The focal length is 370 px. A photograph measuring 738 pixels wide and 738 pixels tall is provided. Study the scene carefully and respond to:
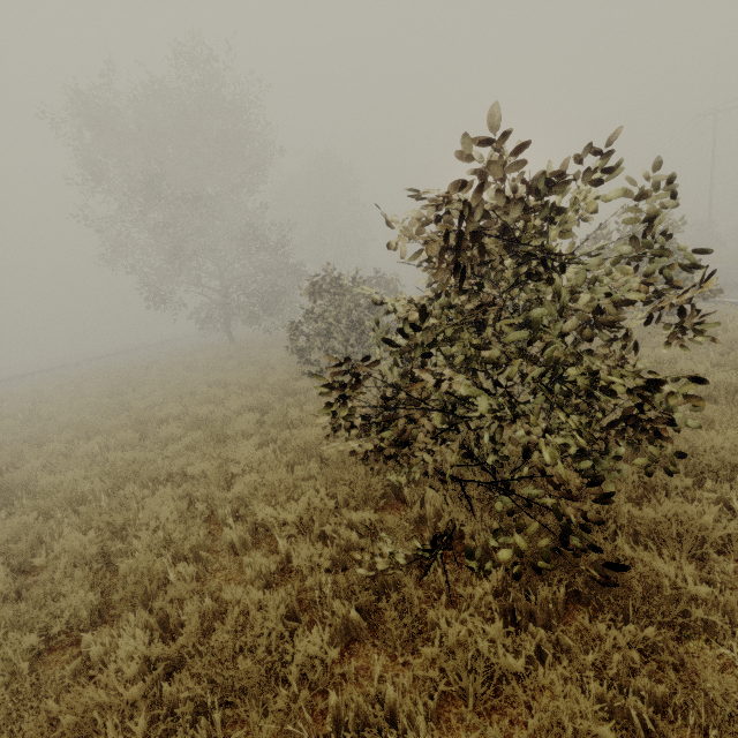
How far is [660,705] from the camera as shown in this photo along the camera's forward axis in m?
2.42

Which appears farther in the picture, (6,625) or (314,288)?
(314,288)

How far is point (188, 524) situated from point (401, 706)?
3918 millimetres

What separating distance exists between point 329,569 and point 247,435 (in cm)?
436

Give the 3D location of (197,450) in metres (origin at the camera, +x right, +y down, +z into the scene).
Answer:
(-3.22, 1.53, 6.93)

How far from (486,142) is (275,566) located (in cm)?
422

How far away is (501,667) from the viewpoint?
2.50m

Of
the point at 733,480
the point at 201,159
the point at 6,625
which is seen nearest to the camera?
the point at 6,625

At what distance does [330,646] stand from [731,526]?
3.74 meters

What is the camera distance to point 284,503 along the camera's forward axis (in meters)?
5.21

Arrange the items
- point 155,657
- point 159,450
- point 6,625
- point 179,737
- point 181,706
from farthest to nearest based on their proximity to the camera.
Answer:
point 159,450, point 6,625, point 155,657, point 181,706, point 179,737

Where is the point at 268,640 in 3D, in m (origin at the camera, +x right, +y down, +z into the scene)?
(-0.83, 2.23, 3.03)

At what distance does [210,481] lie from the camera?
6.08m

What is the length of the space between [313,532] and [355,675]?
69.1 inches

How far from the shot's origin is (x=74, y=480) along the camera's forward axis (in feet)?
24.2

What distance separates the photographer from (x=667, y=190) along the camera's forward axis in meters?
2.63

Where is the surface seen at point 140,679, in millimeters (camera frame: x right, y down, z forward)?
(-1868, 2536, 3012)

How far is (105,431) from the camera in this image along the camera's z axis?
32.2 ft

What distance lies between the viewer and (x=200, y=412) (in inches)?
376

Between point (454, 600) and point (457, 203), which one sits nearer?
point (457, 203)

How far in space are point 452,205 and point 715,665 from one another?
12.6ft

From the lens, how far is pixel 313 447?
6.83 meters
